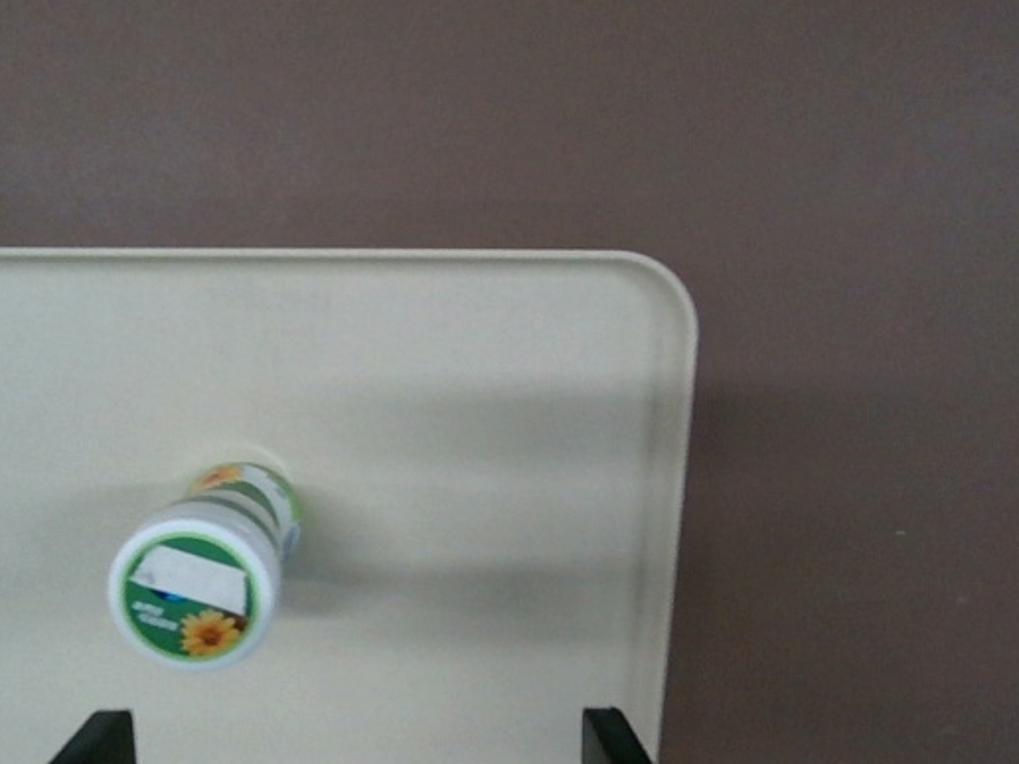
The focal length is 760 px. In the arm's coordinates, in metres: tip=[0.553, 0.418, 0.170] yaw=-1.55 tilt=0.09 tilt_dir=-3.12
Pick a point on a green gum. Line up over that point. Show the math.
Green gum: pixel (200, 589)
Going straight down, the gripper lands at: (389, 488)
Gap right in the image ≈ -0.059 m
Gap up in the image ≈ -0.009 m
Image right, in the arm's axes = (cos(yaw), sin(yaw)) = (cos(-1.55), sin(-1.55)) = (0.021, -1.000)
Image up, in the arm's axes = (-sin(yaw), cos(yaw)) = (1.000, 0.021)
Move = gap right × image right + gap up × image up = -0.059 × (0.021, -1.000) + (-0.009) × (1.000, 0.021) = (-0.010, 0.059) m
Goal = tip + move = (0.553, 0.418) + (-0.010, 0.059) = (0.543, 0.477) m
Length of the move = √((-0.010)² + 0.059²) = 0.060 m
Lined up already (within 0.02 m)? 0.060 ≥ 0.02, so no
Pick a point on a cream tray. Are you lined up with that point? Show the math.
Cream tray: pixel (463, 356)
Going straight down, the gripper lands at: (389, 488)
Gap right in the image ≈ 0.031 m
Gap up in the image ≈ 0.056 m
Image right, in the arm's axes = (cos(yaw), sin(yaw)) = (cos(-1.55), sin(-1.55)) = (0.021, -1.000)
Image up, in the arm's axes = (-sin(yaw), cos(yaw)) = (1.000, 0.021)
Move = gap right × image right + gap up × image up = 0.031 × (0.021, -1.000) + 0.056 × (1.000, 0.021) = (0.057, -0.030) m
Goal = tip + move = (0.553, 0.418) + (0.057, -0.030) = (0.610, 0.388) m
Length of the move = √(0.057² + (-0.030)²) = 0.064 m
Lined up (within 0.02 m)? 0.064 ≥ 0.02, so no
